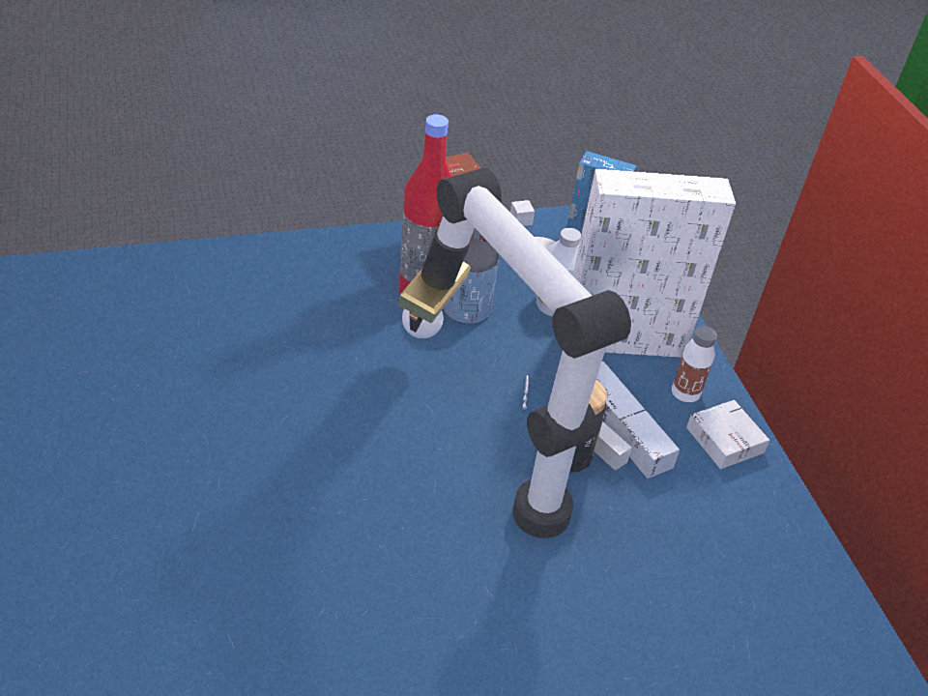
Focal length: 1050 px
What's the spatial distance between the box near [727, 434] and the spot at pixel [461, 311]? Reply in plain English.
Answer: 0.42m
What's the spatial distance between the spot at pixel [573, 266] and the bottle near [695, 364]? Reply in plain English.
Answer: 0.23m
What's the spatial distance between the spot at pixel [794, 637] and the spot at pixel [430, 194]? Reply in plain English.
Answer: 0.74m
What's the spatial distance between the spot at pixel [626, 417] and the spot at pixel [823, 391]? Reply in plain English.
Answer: 0.72m
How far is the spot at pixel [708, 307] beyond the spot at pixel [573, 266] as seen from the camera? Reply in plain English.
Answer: Close to 1.49m.
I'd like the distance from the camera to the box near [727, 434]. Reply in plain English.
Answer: The camera is 1.42m from the box near [727, 434].
